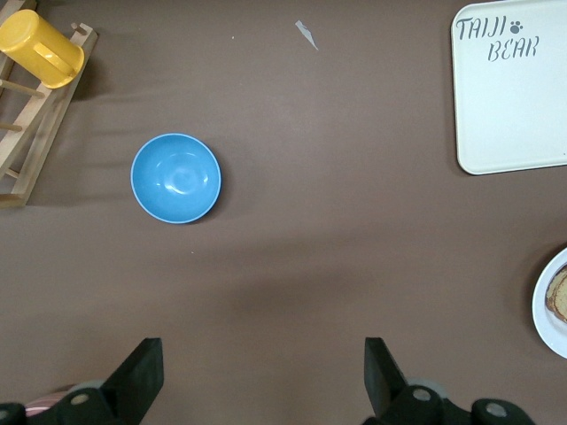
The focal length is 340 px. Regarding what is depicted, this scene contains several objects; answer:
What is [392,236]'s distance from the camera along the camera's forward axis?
22.88 inches

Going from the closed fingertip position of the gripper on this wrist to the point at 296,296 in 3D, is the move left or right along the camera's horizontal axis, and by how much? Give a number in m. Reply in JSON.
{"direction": "right", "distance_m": 0.027}

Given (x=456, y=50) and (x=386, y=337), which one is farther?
(x=386, y=337)

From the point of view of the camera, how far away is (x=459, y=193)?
0.574 meters

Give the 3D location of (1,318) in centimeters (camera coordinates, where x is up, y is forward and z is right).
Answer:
(-17.6, 58.6, -49.1)

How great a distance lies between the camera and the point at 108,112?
545 mm

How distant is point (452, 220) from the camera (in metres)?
0.580

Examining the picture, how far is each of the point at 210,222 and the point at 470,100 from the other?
47.1 cm

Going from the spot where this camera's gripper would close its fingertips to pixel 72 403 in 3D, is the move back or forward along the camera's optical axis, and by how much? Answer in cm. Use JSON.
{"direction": "back", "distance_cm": 6.3}

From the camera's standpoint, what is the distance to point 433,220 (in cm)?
57.9

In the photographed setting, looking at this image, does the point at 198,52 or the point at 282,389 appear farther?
the point at 282,389

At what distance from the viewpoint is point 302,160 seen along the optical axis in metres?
0.562

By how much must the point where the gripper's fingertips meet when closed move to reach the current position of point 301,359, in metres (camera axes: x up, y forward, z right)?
(-0.191, 0.442, 0.037)

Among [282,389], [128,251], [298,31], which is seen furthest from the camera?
[282,389]

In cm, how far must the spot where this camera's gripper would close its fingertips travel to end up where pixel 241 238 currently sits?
41.8

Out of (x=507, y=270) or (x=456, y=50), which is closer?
(x=456, y=50)

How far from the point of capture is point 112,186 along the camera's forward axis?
0.561m

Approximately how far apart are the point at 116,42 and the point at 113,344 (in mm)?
502

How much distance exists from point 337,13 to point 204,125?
0.274 metres

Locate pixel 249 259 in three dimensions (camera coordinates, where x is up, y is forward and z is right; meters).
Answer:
(-0.074, 0.581, -0.063)

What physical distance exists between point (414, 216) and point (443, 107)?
0.184m

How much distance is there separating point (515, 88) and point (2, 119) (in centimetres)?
83.0

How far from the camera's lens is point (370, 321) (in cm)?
60.0

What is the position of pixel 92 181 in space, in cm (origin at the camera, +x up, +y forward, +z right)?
(5.6, 55.9, -31.8)

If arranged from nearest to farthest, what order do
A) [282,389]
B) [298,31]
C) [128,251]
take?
[298,31] < [128,251] < [282,389]

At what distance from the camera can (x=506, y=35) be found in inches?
21.35
